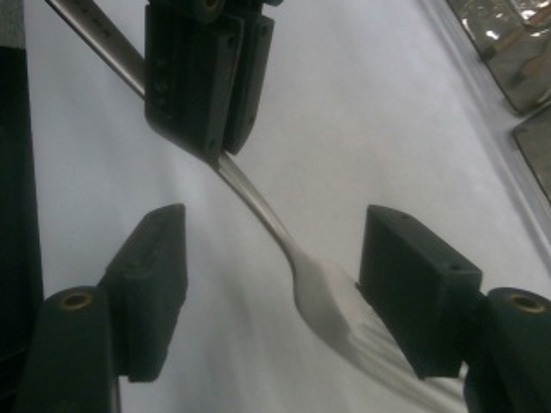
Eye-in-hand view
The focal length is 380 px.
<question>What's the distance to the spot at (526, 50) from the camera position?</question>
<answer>Approx. 8.7in.</answer>
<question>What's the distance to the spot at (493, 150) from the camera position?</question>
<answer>Approx. 8.9in.</answer>
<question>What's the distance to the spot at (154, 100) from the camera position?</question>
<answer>Approx. 3.9in.</answer>
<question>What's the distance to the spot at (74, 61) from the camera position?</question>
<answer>Approx. 6.1in.</answer>
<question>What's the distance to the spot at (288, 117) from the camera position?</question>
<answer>Approx. 7.2in.</answer>
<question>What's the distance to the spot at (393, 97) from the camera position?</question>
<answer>Approx. 8.4in.</answer>
